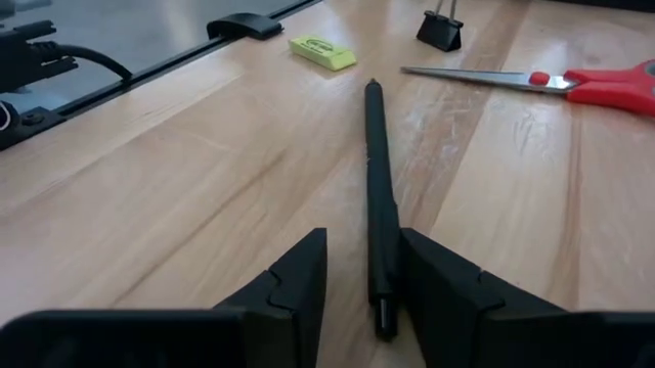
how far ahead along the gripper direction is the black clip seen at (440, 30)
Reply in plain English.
Estimated 166 mm.

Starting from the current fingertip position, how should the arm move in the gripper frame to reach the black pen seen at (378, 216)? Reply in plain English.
Roughly 7 mm right, 5 mm up and 8 mm forward.

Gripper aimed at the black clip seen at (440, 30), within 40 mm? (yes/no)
No

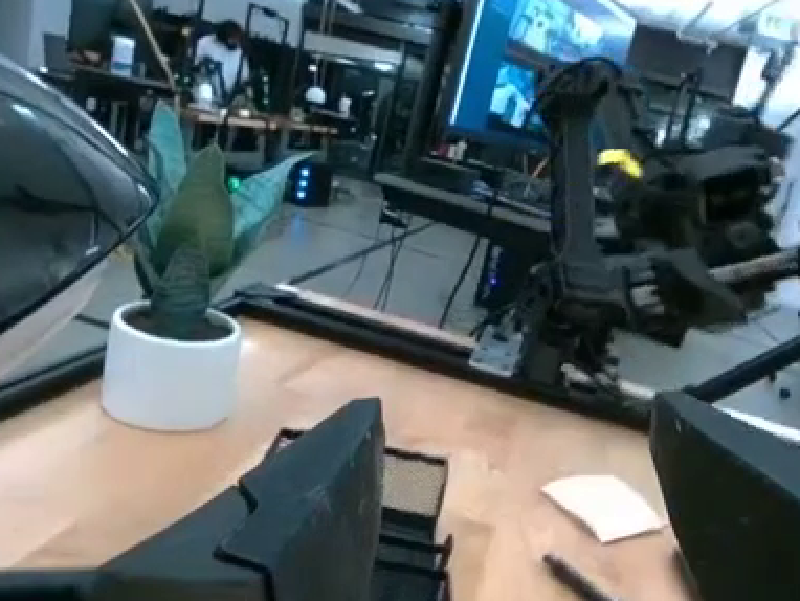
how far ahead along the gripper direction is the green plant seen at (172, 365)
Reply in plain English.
Estimated 352 mm.

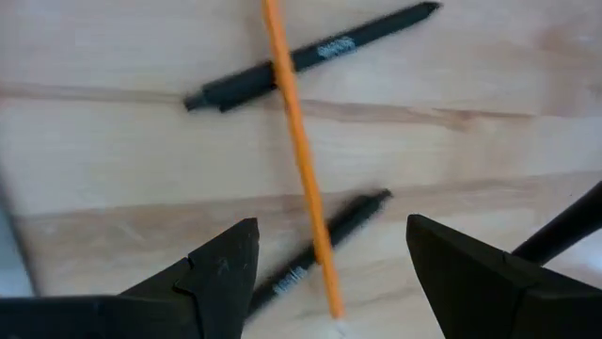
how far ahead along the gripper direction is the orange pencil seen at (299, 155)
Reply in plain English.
Estimated 36 mm.

